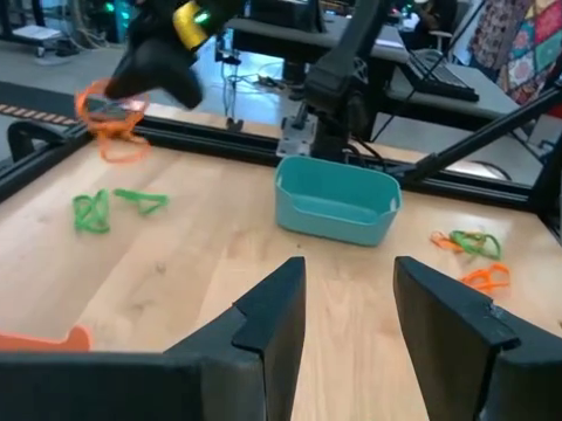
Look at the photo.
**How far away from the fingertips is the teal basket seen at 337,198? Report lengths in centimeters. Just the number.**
41.8

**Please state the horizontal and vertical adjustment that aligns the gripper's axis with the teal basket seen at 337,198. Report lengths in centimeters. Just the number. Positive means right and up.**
1.9, -10.3

